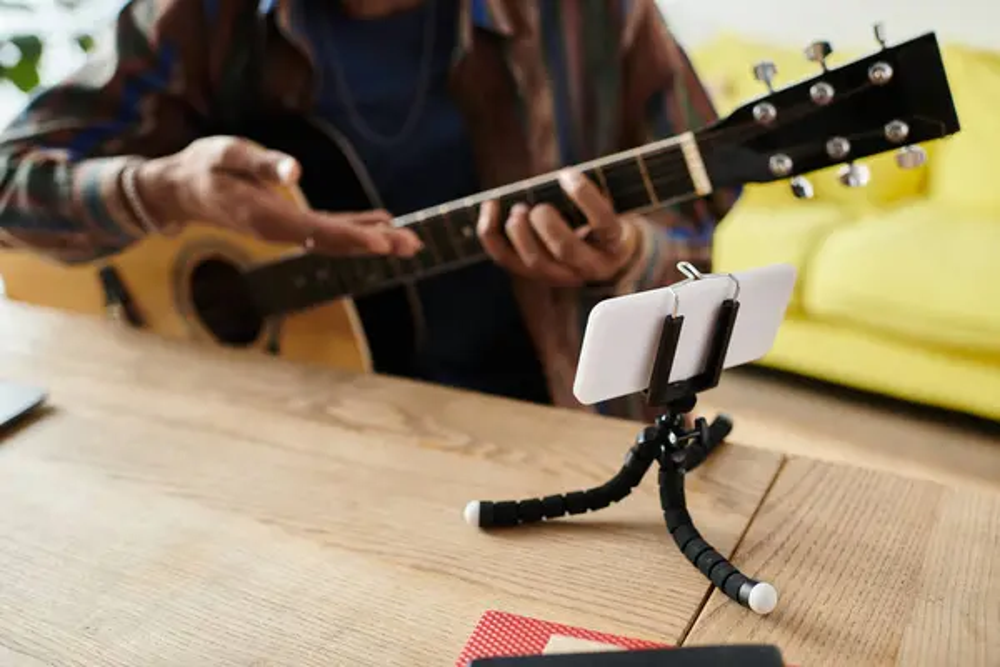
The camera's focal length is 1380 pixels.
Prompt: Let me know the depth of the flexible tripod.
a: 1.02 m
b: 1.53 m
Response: a: 1.02 m

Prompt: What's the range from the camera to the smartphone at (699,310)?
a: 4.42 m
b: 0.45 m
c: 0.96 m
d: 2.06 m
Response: c: 0.96 m

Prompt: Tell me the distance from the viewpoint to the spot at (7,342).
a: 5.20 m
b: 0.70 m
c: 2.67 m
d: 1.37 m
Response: d: 1.37 m

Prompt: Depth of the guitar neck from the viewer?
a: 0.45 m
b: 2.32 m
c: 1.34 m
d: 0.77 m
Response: c: 1.34 m

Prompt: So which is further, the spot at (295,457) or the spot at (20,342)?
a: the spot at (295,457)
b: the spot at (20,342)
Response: b: the spot at (20,342)

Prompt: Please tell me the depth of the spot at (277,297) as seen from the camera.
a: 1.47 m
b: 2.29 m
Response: a: 1.47 m

